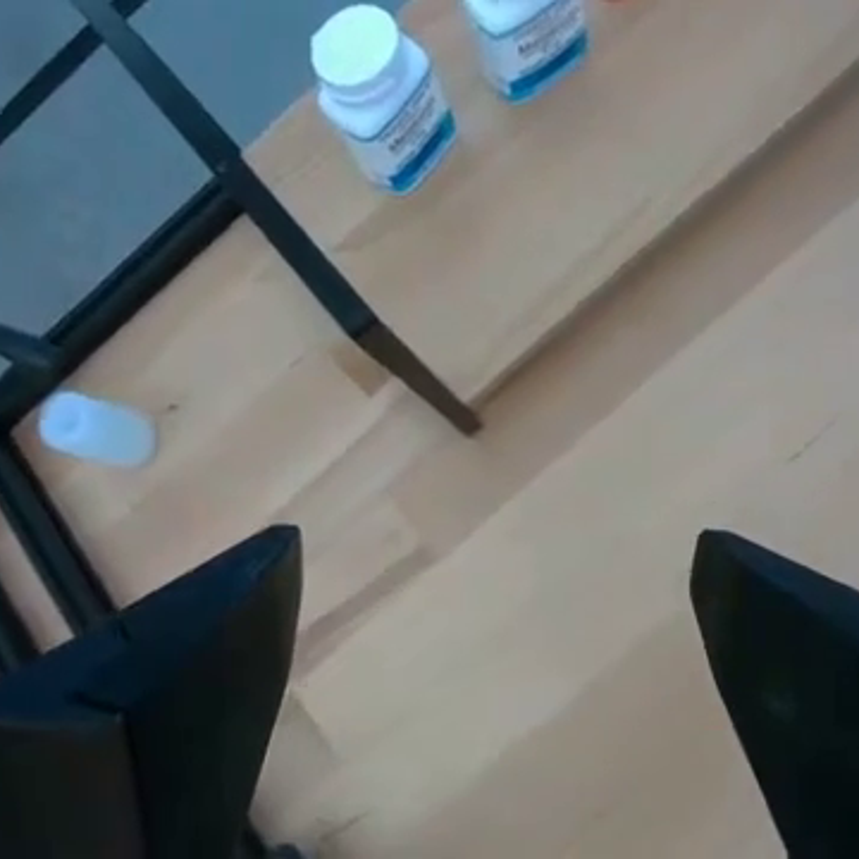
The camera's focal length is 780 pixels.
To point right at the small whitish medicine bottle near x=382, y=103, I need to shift 31 millimetres left and 78 millimetres up.
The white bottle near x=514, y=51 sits 319 millimetres from the gripper's fingertips.
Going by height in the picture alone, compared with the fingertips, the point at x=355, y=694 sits lower.
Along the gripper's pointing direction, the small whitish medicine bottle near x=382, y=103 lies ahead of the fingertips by 269 millimetres.
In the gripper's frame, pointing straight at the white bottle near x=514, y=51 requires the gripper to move up.
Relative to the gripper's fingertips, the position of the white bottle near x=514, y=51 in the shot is higher.
